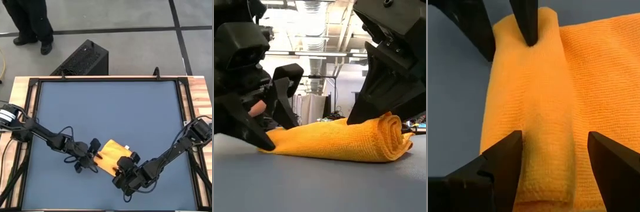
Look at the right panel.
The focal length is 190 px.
How far in front of the end effector tip, along its axis, is the flat remainder at 629,88 in millimetres? Use a full sentence.
=> Only counting the approach direction, the flat remainder at 629,88 is forward of the fingertip plane by 48 millimetres.
how much do we shift the wrist sideways to center the fingers on the flat remainder at 629,88
Use millimetres. Use a full sentence.
=> The side offset from the fingertips to the flat remainder at 629,88 works out to 62 millimetres right.
In image space from the wrist cam, does the gripper go up or down toward the flat remainder at 629,88? Use a full sentence.
=> As shown by the wrist cam, the gripper reaches the flat remainder at 629,88 in aim by moving up.
